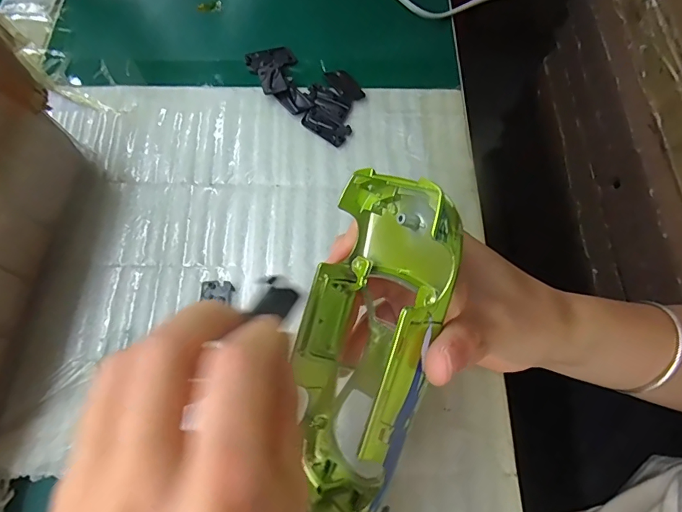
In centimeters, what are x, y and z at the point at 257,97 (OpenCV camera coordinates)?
(-5.7, -10.8, 30.1)

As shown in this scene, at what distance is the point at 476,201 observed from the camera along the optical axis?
27.7 centimetres

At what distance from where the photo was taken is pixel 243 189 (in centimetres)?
27.5

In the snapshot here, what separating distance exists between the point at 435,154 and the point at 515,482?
0.629 feet

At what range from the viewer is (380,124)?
0.296 metres

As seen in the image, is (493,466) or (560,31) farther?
(560,31)

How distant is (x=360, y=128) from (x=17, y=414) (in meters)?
0.250

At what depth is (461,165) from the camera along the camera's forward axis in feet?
0.939

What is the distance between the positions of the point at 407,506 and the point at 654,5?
0.638 metres

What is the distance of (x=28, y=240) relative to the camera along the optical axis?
23.3 cm

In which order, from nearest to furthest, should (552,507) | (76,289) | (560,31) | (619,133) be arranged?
(76,289)
(552,507)
(619,133)
(560,31)

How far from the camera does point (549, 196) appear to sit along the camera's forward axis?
85.5 cm

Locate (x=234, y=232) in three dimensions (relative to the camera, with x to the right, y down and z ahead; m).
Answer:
(-0.063, -0.014, 0.263)

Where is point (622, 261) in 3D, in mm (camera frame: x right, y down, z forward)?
(385, 8, 607)

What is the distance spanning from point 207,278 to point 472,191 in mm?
170

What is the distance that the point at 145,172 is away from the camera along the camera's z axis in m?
0.276

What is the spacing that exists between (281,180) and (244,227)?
39 millimetres

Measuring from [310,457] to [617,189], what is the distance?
0.624m

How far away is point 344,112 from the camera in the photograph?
29.7 centimetres

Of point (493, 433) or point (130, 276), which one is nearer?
point (493, 433)

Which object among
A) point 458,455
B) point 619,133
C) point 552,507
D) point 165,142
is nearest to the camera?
point 458,455

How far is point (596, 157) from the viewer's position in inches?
25.92

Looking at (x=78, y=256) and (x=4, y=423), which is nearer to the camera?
(x=4, y=423)
